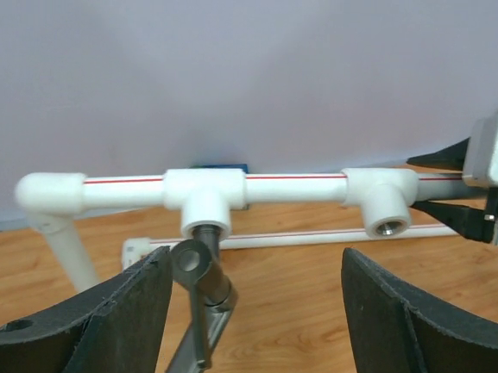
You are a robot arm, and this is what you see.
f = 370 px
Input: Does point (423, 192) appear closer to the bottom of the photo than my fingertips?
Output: No.
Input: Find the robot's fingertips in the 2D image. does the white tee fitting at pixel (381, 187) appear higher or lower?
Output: Higher.
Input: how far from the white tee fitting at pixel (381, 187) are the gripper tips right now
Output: 19.4 cm.
